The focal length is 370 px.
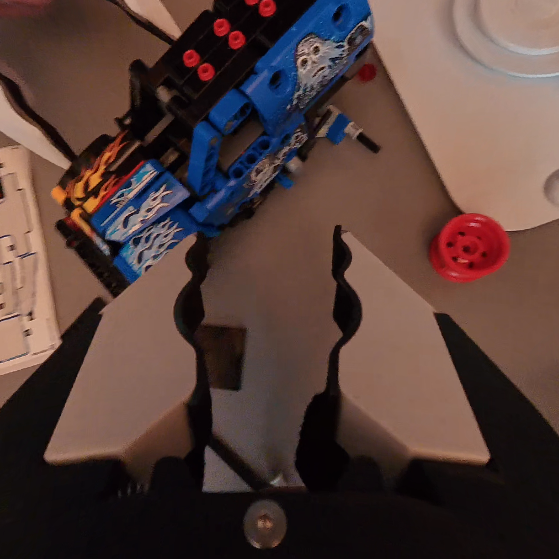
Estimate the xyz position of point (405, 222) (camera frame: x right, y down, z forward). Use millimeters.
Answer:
(68, -32, 201)

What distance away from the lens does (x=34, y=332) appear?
21.3cm

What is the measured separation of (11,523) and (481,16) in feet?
0.924

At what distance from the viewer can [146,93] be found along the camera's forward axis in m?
0.142

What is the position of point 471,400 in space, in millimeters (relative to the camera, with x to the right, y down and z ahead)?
(37, 23, 73)

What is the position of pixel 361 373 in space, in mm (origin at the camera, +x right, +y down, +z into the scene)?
(17, 19, 77)

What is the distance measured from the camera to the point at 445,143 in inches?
7.99

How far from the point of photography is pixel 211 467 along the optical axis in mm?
190

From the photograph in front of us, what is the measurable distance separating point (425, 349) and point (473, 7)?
0.748 feet

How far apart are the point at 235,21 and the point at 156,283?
10.4cm

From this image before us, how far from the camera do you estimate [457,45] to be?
212 mm

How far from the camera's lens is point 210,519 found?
50 millimetres

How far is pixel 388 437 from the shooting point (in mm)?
66

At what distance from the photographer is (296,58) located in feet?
0.432

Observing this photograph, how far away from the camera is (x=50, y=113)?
0.239m

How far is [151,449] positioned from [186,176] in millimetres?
117
